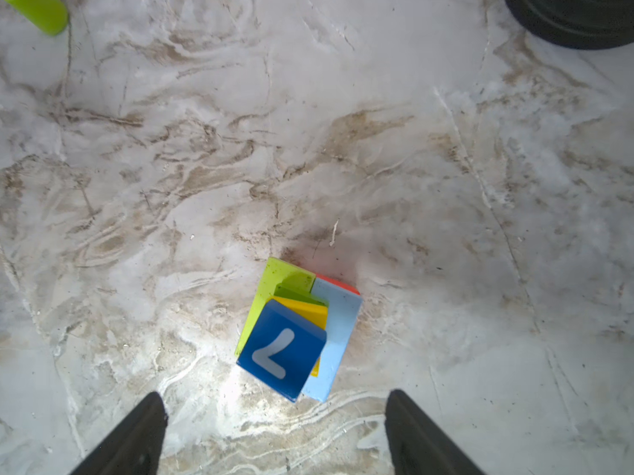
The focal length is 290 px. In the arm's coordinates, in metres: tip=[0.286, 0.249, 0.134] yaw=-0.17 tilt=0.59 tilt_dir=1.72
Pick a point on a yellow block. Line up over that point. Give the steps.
Yellow block: pixel (312, 311)
Where the gripper would land: (285, 377)
Offset right in the image ≈ 0.010 m
Offset up in the image ≈ 0.024 m
Image right, in the arm's axes = (cos(yaw), sin(yaw)) = (cos(-0.17), sin(-0.17)) = (0.986, -0.169)
Image up, in the arm's axes = (-sin(yaw), cos(yaw)) = (0.169, 0.986)
Move = offset right × image right + offset up × image up = 0.010 × (0.986, -0.169) + 0.024 × (0.169, 0.986) = (0.014, 0.022) m
New position = tip + move = (0.286, 0.249) + (0.014, 0.022) = (0.300, 0.271) m
Length of the move = √(0.014² + 0.022²) = 0.026 m
Lined up to begin with (within 0.02 m)? 0.026 ≥ 0.02, so no
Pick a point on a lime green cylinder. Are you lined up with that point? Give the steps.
Lime green cylinder: pixel (50, 22)
Where the gripper would land: (285, 377)
Offset right in the image ≈ -0.216 m
Offset up in the image ≈ 0.241 m
Image right, in the arm's axes = (cos(yaw), sin(yaw)) = (cos(-0.17), sin(-0.17)) = (0.986, -0.169)
Image up, in the arm's axes = (-sin(yaw), cos(yaw)) = (0.169, 0.986)
Move = offset right × image right + offset up × image up = -0.216 × (0.986, -0.169) + 0.241 × (0.169, 0.986) = (-0.172, 0.274) m
New position = tip + move = (0.286, 0.249) + (-0.172, 0.274) = (0.114, 0.523) m
Length of the move = √((-0.172)² + 0.274²) = 0.324 m
Lined up (within 0.02 m)? 0.324 ≥ 0.02, so no
